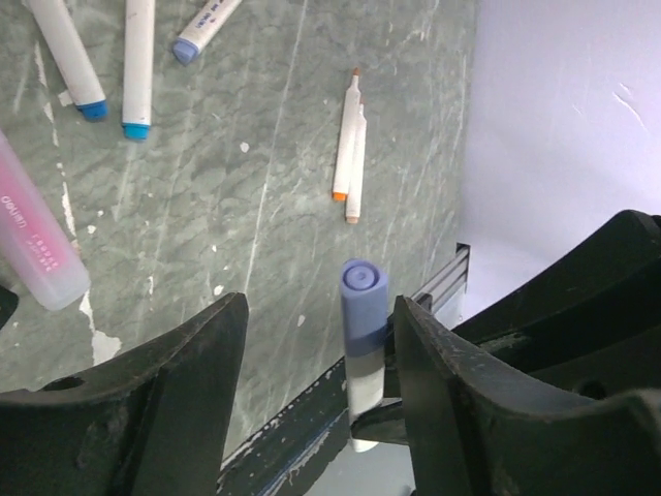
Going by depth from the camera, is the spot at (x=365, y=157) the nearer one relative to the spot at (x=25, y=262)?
no
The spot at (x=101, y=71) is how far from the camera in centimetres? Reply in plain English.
Roughly 20.6 centimeters from the viewpoint.
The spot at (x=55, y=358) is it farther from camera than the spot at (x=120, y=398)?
yes
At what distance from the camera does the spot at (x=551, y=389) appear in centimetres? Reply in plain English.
I'd estimate 7.5 centimeters.
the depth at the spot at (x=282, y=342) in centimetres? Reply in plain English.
36.7 centimeters.
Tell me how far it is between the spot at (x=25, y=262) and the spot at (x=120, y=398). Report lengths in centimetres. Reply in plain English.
I get 14.8 centimeters.
